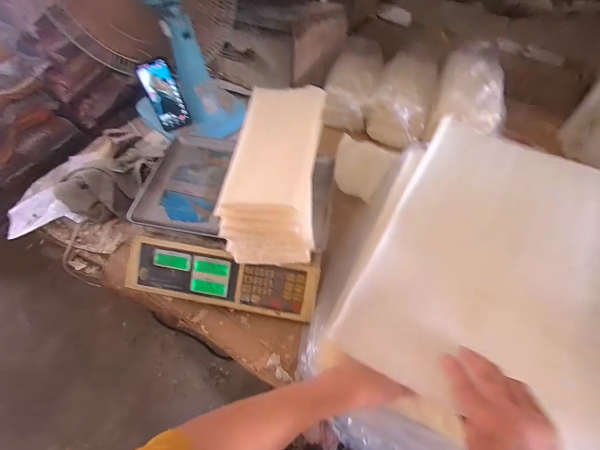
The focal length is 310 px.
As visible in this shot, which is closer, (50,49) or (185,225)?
(185,225)

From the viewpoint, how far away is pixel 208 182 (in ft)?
1.970

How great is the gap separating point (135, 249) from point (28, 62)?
118.7 cm

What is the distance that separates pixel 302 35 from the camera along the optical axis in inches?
31.26

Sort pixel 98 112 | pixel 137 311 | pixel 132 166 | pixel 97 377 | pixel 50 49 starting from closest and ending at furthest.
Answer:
1. pixel 132 166
2. pixel 97 377
3. pixel 137 311
4. pixel 50 49
5. pixel 98 112

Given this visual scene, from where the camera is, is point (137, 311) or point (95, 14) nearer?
point (95, 14)

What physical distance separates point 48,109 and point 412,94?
4.961 ft

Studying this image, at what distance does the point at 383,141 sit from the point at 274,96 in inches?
14.75

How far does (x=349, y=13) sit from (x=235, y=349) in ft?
4.255

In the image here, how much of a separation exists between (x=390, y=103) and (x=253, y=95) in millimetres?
363

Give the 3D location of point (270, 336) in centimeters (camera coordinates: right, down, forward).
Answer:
(-5.2, 19.2, 53.0)

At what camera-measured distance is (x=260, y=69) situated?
934mm

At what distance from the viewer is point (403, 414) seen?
455 mm

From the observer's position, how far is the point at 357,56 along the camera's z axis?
90.2 centimetres

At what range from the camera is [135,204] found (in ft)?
1.741

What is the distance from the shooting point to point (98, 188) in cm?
64.7

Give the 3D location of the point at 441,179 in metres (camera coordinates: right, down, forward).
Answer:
(0.235, -0.075, 0.526)

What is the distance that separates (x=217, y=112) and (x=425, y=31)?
90.6 centimetres

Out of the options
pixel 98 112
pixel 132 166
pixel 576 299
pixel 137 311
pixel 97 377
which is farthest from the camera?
pixel 98 112

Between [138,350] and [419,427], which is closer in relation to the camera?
[419,427]

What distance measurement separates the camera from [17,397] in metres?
0.889

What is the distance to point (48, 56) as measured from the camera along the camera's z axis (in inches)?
47.91

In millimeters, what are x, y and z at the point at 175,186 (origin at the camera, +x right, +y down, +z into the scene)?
(-231, -70, 570)
